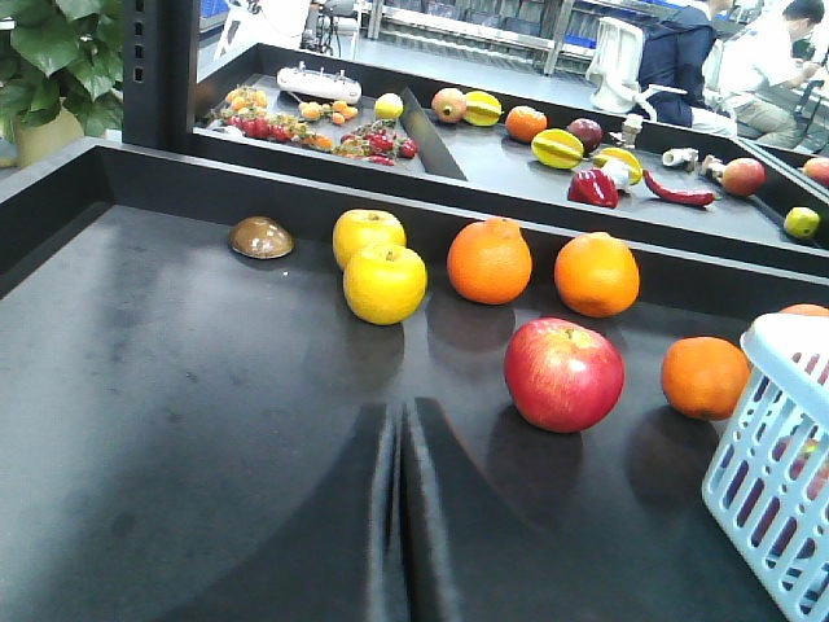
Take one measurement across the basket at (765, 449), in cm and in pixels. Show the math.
Actual size ≈ 18.1 cm
Edge pixels: (765, 315), (765, 586)
Size in pixels = 586 − 315 = 271 px
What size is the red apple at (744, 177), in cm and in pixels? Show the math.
Actual size ≈ 7.7 cm
Edge pixels: (744, 158), (744, 196)
Size in pixels = 196 − 158 = 38 px
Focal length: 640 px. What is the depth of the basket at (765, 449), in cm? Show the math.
Depth = focal length × actual size ÷ size in pixels = 640 × 18.1 ÷ 271 = 42.7 cm
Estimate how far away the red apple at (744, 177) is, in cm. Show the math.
Depth = focal length × actual size ÷ size in pixels = 640 × 7.7 ÷ 38 = 129.7 cm
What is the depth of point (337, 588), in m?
0.062
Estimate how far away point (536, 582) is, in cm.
6.4
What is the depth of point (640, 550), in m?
0.457
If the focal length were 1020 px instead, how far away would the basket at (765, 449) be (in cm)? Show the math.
Depth = focal length × actual size ÷ size in pixels = 1020 × 18.1 ÷ 271 = 68.1 cm
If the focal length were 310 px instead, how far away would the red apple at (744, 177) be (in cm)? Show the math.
Depth = focal length × actual size ÷ size in pixels = 310 × 7.7 ÷ 38 = 62.8 cm
